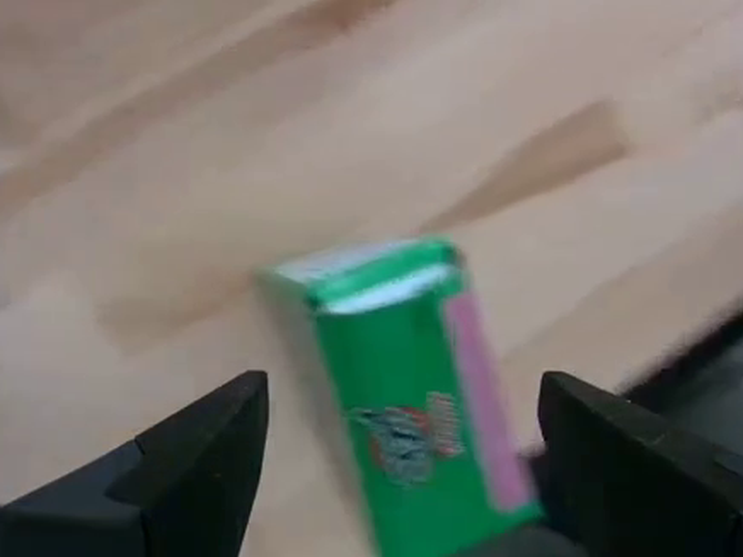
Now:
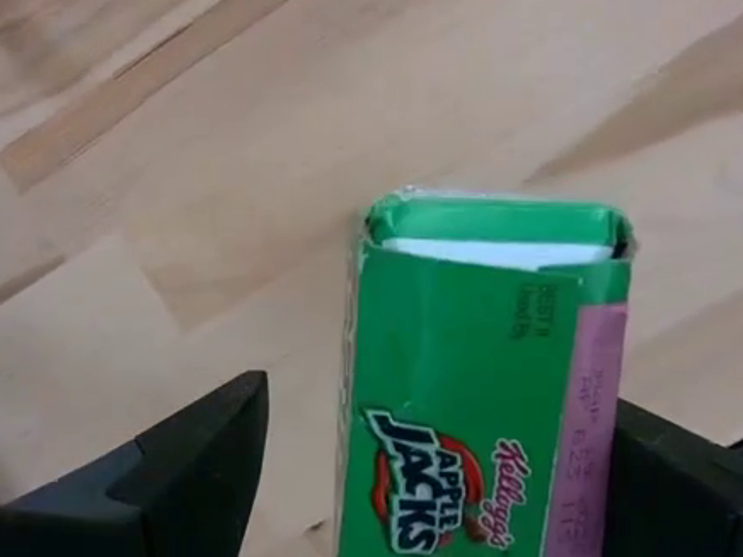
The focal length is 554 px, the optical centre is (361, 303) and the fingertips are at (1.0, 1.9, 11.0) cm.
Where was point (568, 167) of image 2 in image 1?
[441, 223]
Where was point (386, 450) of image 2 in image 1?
[375, 430]
